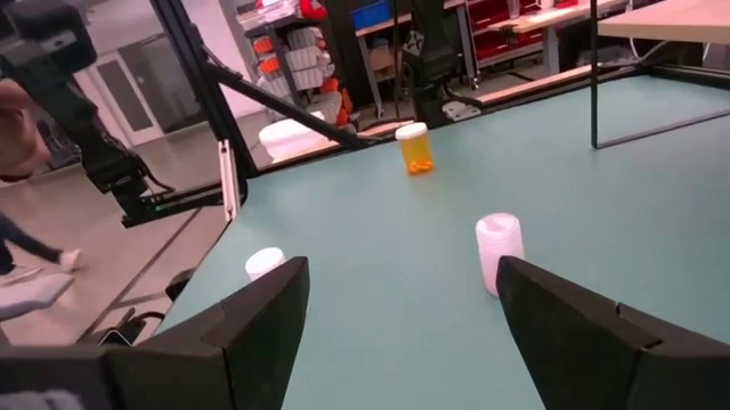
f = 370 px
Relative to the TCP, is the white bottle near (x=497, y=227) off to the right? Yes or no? Yes.
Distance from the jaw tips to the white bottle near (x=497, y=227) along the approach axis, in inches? About 6.0 in.
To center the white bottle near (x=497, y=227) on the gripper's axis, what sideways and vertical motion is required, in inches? Right 3.3 in, then down 2.1 in.
